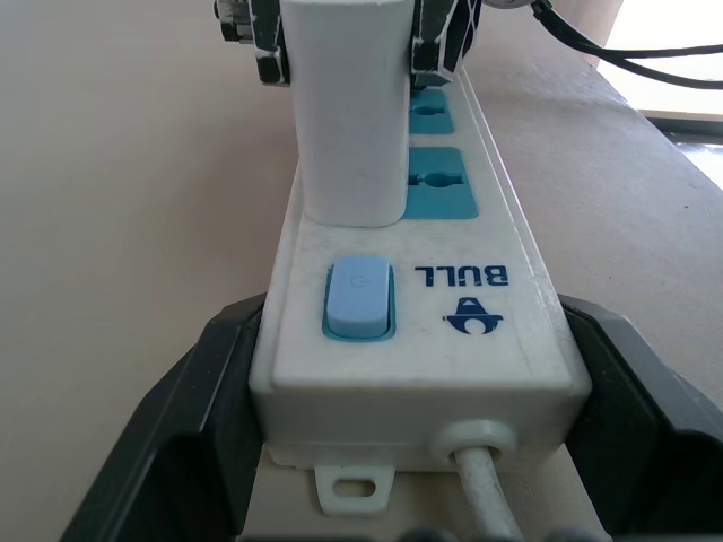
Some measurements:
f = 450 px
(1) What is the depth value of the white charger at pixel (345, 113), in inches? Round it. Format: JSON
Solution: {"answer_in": 3}
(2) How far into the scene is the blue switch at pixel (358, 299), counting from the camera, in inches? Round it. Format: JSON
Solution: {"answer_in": 3}
